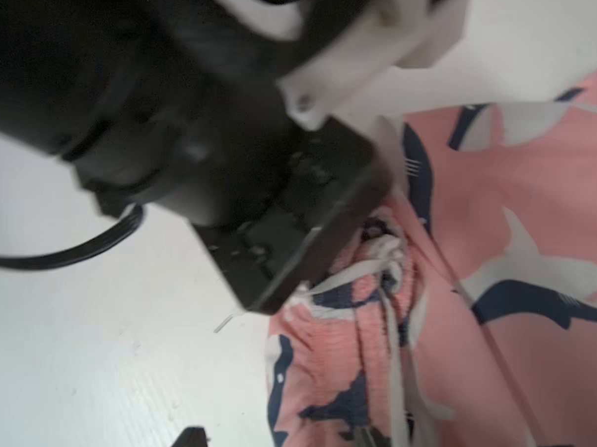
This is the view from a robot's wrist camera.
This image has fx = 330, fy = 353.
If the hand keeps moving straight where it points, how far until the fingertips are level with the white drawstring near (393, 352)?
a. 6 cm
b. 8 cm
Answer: a.
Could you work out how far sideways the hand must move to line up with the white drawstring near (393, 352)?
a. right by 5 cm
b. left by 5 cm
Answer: a.
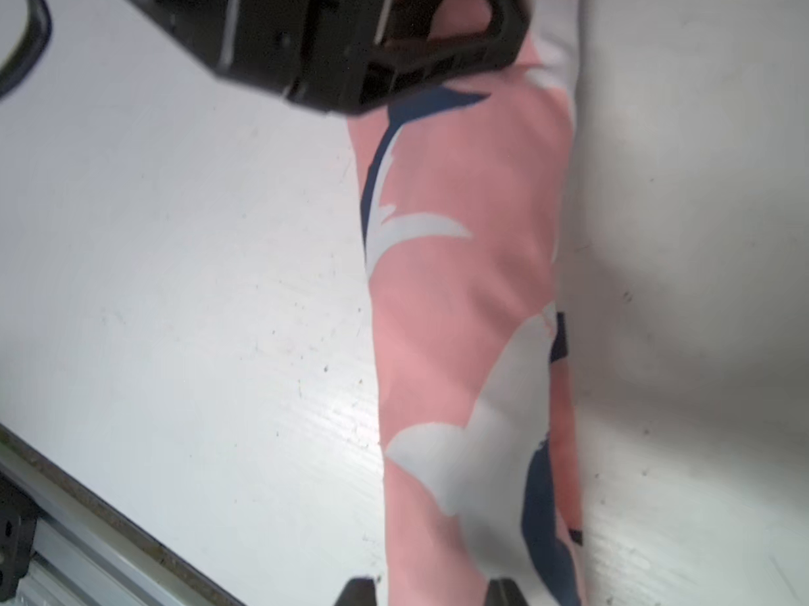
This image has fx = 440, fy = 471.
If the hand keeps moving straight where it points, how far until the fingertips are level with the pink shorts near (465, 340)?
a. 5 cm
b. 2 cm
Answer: a.
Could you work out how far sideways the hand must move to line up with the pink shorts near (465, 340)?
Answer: Right by 1 cm
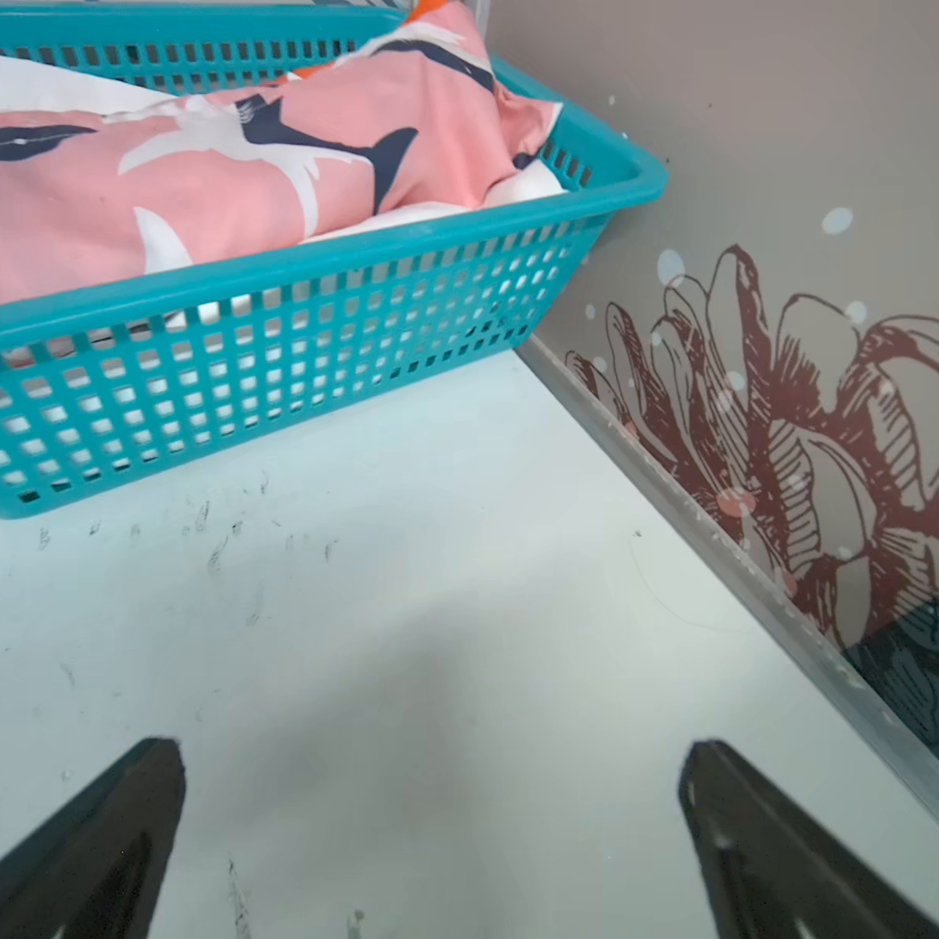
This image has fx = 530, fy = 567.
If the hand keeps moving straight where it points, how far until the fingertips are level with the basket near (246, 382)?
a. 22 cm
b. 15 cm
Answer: b.
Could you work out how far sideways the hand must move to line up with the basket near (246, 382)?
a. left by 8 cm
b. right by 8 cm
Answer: a.
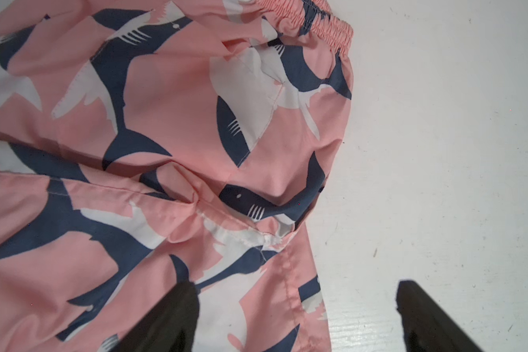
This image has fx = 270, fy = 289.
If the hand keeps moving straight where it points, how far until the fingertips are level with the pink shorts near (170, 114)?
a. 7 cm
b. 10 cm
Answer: b.
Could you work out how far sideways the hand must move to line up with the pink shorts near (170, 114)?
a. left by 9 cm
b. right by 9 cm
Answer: a.
